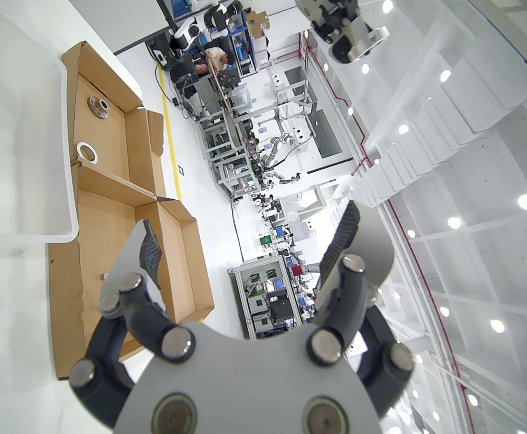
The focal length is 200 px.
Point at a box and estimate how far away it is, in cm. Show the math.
Position in the image: (257, 21)
Edge pixels: (247, 26), (269, 22)
Apparent span = √((269 - 247)² + (26 - 22)²) = 22 px
Physical span ≈ 43.8 cm
Depth = focal length × physical span / apparent span = 200 × 43.8 / 22 = 398.2 cm
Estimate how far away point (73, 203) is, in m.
0.261
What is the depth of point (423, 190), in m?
3.784
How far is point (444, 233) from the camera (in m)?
3.590
